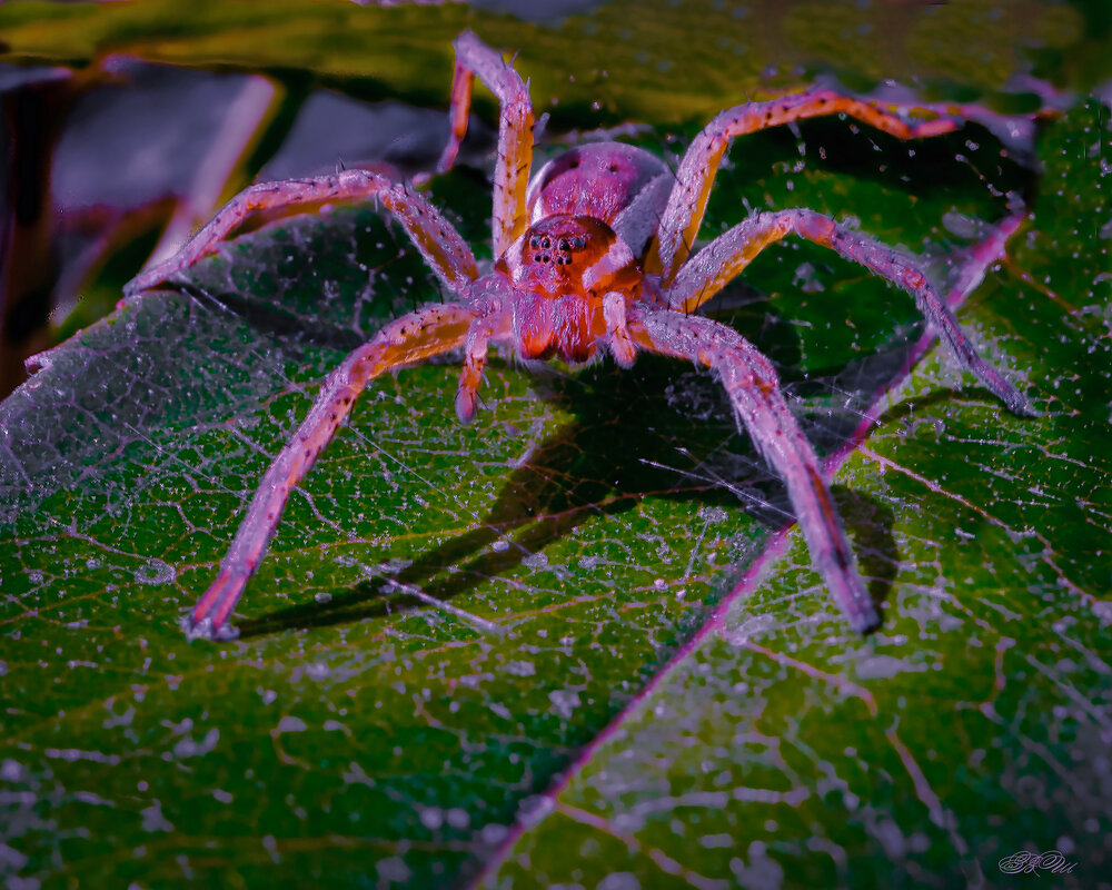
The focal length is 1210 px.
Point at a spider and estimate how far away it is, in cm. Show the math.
Position in the image: (587, 292)
Opposite edges: (127, 292), (921, 272)
Size in pixels = sqrt((921 - 127)^2 + (292 - 272)^2) = 794 px
Real size: about 3.4 cm
Depth = focal length * real size / size in pixels = 1210 * 3.4 / 794 = 5.2 cm
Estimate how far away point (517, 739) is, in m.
0.037
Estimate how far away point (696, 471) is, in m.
0.046
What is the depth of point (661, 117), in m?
0.064
